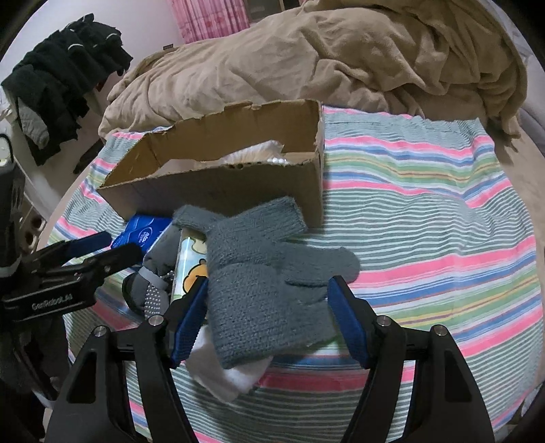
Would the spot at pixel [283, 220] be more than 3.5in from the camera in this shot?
Yes.
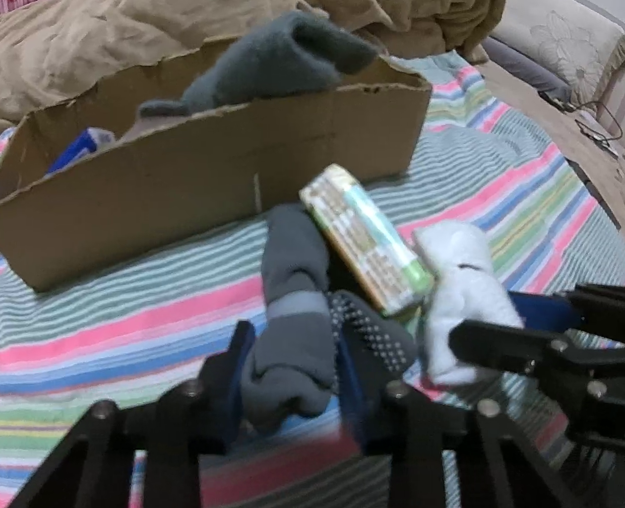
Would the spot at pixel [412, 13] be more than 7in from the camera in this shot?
Yes.
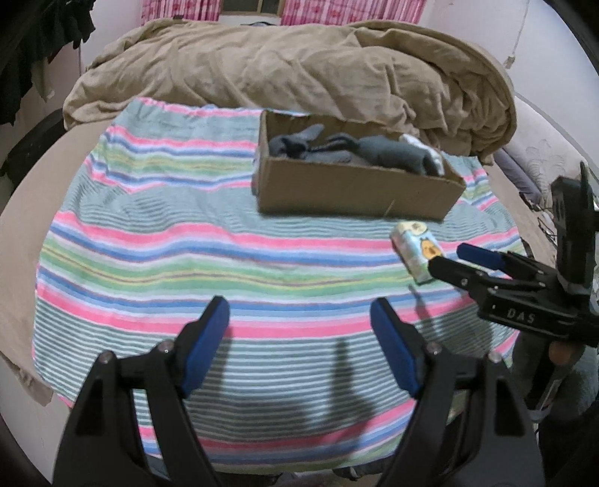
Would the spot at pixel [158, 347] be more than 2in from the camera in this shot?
Yes.
